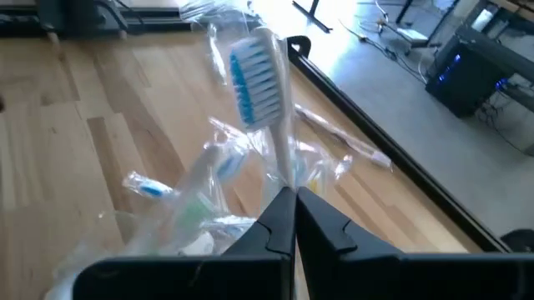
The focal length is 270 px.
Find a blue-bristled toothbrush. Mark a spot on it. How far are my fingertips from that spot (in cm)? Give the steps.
Where the fingertips would meet: at (298, 195), depth ≈ 10.9 cm
Blue-bristled toothbrush: at (259, 65), depth ≈ 9.6 cm
Forward = object depth - fingertip depth = 9.6 - 10.9 = -1.3 cm
Right of the fingertips ≈ -1.5 cm
Down from the fingertips ≈ -4.9 cm
Straight-line distance = √(forward² + right² + down²) = √((-1.3)² + (-1.5)² + (-4.9)²) = 5.3 cm
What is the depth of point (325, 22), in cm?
314.9
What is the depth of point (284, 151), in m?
0.10
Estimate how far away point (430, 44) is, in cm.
315.3
